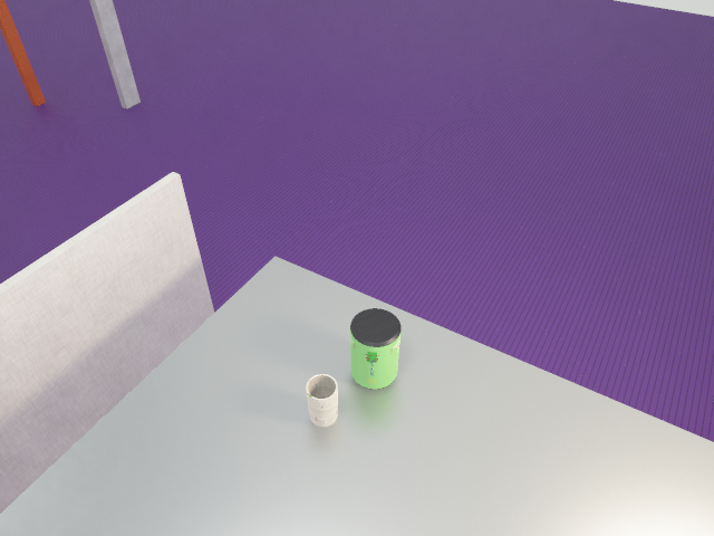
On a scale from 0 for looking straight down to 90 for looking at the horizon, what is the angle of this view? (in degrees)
47
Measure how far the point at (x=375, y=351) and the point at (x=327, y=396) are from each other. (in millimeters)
106
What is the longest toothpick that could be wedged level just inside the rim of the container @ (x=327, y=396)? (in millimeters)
39
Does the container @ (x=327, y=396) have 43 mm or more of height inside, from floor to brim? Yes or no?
Yes.
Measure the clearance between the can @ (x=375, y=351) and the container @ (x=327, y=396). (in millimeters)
51
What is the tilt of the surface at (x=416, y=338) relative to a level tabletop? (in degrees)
0
